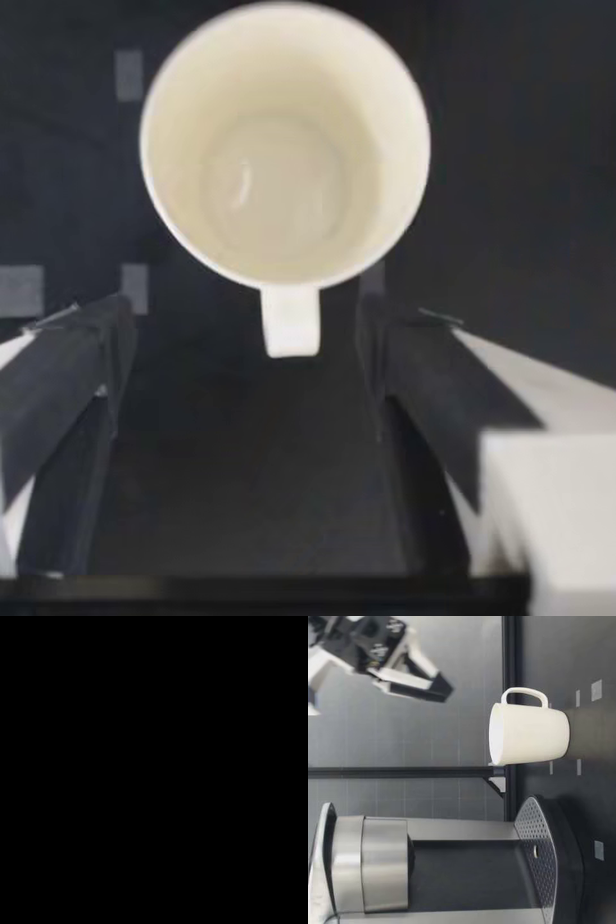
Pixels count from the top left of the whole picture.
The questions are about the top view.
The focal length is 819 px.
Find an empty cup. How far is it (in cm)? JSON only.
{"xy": [287, 142], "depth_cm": 30.7}
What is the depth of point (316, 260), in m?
0.28
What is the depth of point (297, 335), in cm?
23.4
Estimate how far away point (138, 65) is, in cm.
31.0
